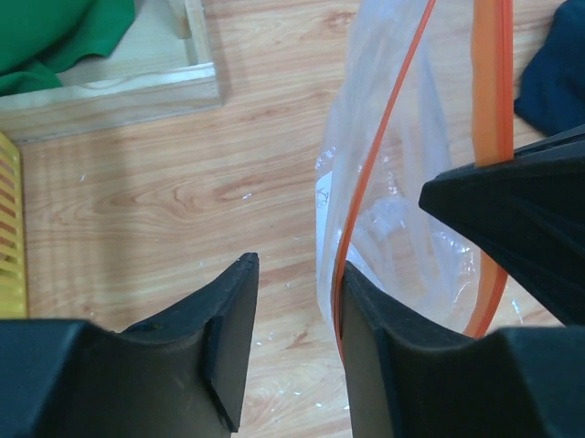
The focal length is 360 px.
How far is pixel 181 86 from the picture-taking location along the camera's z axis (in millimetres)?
341

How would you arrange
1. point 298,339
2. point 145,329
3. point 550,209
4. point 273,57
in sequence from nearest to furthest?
point 145,329 < point 550,209 < point 298,339 < point 273,57

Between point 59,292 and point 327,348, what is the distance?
0.820 ft

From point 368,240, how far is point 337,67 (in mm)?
209

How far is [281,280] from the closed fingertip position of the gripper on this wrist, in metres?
0.195

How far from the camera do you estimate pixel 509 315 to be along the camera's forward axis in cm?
34.5

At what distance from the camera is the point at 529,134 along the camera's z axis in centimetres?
40.6

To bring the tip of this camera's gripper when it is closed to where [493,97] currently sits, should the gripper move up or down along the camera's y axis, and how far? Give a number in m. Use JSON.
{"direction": "up", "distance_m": 0.057}

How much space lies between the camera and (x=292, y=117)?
1.285 feet

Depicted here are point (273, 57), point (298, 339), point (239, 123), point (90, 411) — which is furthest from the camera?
point (273, 57)

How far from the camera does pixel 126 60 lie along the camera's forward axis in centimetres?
39.0

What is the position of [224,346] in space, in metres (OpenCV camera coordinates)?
(-0.017, 0.029, 0.084)

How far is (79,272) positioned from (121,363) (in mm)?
341

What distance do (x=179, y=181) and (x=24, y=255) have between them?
15.6 cm

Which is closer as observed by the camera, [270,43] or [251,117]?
[251,117]

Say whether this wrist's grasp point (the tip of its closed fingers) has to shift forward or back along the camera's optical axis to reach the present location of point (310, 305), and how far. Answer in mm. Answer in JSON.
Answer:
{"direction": "forward", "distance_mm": 186}

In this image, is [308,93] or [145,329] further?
[308,93]

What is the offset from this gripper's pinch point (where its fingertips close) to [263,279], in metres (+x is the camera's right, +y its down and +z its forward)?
(-0.032, 0.036, 0.190)

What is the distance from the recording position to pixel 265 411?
1.005 ft

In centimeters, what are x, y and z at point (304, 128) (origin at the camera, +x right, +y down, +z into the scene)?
(0.7, -10.3, 38.9)

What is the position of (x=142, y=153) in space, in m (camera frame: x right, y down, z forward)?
(-0.161, -0.071, 0.367)

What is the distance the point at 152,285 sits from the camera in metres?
0.330

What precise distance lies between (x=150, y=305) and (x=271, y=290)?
11.1 centimetres

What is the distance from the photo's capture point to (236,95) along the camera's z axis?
395 millimetres

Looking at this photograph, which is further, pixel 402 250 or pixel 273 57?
pixel 273 57

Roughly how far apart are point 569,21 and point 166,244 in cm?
50.9

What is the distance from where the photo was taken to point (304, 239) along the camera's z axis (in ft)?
1.159
